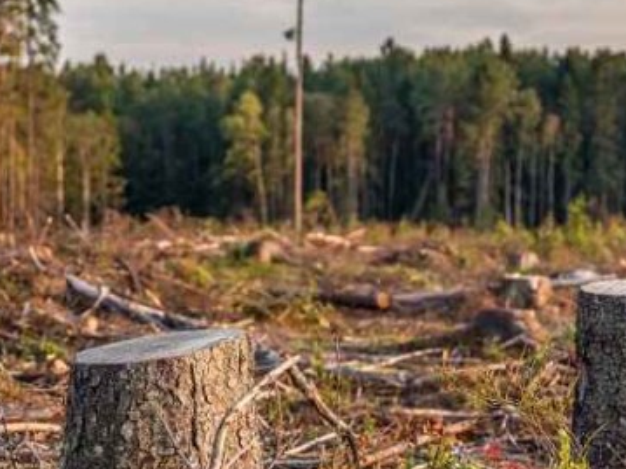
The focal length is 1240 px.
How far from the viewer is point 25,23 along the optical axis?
4794cm

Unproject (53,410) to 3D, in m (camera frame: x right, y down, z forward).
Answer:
(-1.57, 1.07, 7.55)

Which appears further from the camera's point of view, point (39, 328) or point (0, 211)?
point (0, 211)

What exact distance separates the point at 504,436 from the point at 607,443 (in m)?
2.03

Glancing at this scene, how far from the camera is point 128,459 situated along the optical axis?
13.9ft

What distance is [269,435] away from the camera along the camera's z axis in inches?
271

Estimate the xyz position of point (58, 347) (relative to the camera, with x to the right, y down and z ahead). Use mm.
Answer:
(-2090, 931, 10238)

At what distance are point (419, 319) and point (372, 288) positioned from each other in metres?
1.11

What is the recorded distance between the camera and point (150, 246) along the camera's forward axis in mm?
16795

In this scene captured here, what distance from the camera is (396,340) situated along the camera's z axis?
12.0 metres

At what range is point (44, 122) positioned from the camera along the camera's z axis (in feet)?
197

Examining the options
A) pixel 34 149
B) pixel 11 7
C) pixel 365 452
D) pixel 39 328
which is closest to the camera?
pixel 365 452

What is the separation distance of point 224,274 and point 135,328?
212 inches

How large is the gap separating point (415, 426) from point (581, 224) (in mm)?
19047

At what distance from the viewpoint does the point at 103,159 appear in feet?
255

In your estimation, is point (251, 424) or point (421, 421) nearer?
point (251, 424)

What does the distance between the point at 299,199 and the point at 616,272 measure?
14.7 metres

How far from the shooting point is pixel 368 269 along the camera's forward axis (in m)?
19.4

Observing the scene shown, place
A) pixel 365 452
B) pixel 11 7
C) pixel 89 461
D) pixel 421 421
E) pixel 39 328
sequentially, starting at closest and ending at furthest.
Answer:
pixel 89 461 < pixel 365 452 < pixel 421 421 < pixel 39 328 < pixel 11 7

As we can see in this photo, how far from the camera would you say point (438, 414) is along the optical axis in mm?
7711

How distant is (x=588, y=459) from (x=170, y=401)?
1.98 metres

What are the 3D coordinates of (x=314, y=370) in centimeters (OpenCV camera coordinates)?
(2, 98, 891)

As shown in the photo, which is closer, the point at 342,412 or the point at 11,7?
the point at 342,412
